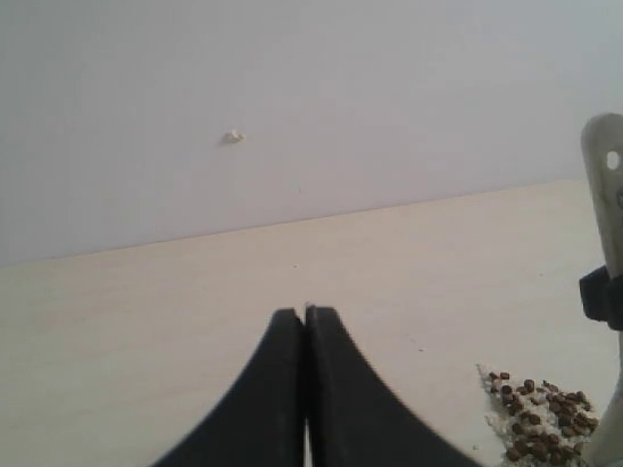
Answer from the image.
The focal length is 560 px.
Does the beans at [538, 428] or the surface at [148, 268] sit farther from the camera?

surface at [148, 268]

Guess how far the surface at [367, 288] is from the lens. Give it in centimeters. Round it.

59

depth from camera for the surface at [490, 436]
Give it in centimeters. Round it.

40

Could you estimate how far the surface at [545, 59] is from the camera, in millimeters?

765

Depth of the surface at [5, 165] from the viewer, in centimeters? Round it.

61

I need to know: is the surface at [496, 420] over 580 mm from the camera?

no

